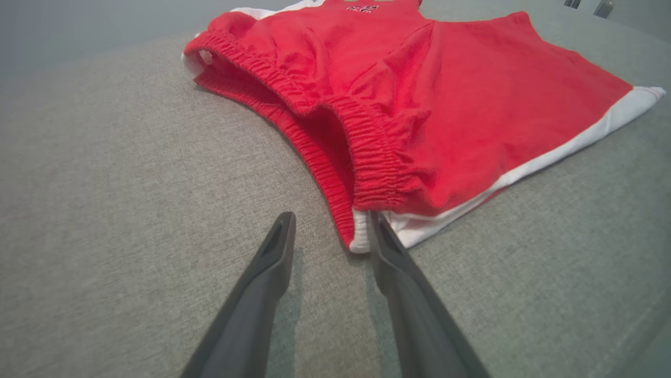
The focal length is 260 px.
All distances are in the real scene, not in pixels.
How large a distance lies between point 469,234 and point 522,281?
31mm

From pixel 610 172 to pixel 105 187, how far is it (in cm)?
30.5

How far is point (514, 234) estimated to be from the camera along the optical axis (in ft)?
0.435

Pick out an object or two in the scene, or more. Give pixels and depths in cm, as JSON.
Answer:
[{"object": "shorts", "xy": [419, 94], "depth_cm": 17.1}]

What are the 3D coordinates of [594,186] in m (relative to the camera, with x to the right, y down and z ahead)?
(0.161, -0.009, 0.154)

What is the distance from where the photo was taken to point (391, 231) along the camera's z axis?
0.305 feet

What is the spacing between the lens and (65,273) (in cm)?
10.6

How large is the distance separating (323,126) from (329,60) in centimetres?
8.1

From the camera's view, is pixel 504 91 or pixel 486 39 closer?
pixel 504 91

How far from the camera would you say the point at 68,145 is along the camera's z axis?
0.152m

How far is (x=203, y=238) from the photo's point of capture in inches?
4.70

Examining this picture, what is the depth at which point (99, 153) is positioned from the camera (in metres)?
0.148

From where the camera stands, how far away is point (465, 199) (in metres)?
0.132

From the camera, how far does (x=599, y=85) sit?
0.218 meters

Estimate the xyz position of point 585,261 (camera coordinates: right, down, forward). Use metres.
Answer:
(0.130, 0.032, 0.129)

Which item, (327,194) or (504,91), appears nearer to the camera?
(327,194)

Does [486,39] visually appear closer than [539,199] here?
No

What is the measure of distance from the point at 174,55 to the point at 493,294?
1.010 ft
